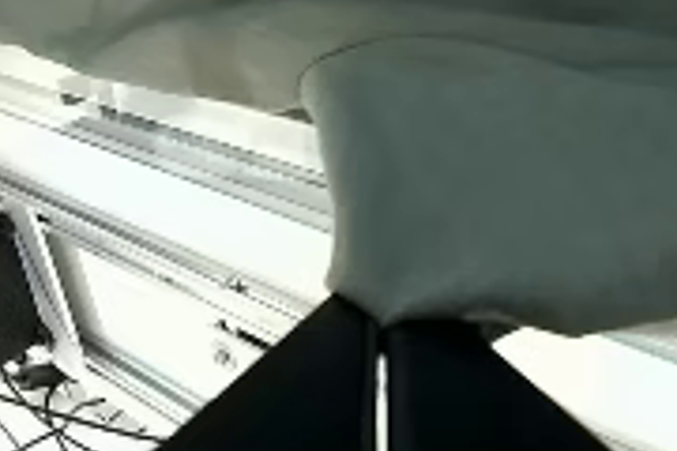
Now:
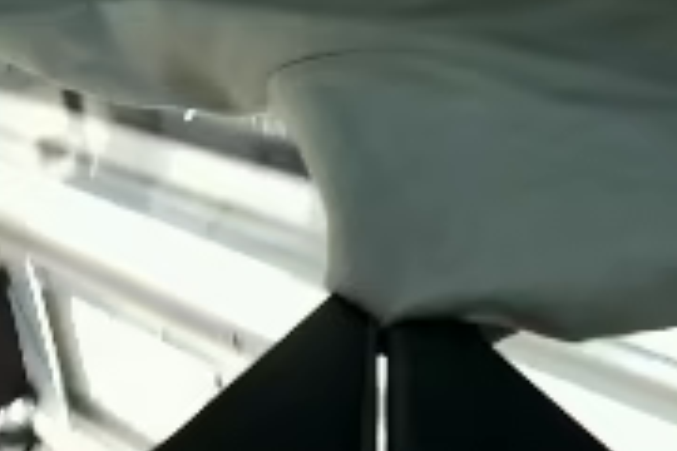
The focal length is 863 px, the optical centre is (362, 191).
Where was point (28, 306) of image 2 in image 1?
[34, 250]
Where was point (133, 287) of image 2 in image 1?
[134, 232]
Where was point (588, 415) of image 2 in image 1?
[600, 363]
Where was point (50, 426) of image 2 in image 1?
[69, 367]
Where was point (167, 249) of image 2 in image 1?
[164, 193]
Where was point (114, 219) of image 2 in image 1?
[110, 163]
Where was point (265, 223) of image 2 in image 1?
[260, 165]
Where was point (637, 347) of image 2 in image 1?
hidden
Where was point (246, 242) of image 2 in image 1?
[242, 185]
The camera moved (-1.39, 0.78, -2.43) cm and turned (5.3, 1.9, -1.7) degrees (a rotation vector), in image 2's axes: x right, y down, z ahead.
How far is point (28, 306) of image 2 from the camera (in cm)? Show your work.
In image 1: (34, 250)
Lens distortion: small
Corrected for the turn = (34, 250) rotated by (-5.3, -1.9, 1.7) degrees = (-6, 322)
Parallax in x = -6 - 28 = -34 px
Pixels from centre = -6 - 362 = -368 px
Depth = (focal length * move right - pixels from centre * move ahead) / parallax = (863 * (-1.39) - (-368) * (-2.43)) / (-34) = (-1199.57 - 894.24) / (-34) = -2093.81 / (-34) = 61.6 cm
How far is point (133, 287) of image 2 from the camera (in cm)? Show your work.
In image 1: (134, 232)
Lens distortion: small
Corrected for the turn = (134, 232) rotated by (-5.3, -1.9, 1.7) degrees = (99, 306)
Parallax in x = 99 - 133 = -34 px
Pixels from centre = 99 - 362 = -263 px
Depth = (focal length * move right - pixels from centre * move ahead) / parallax = (863 * (-1.39) - (-263) * (-2.43)) / (-34) = (-1199.57 - 639.09) / (-34) = -1838.66 / (-34) = 54.1 cm
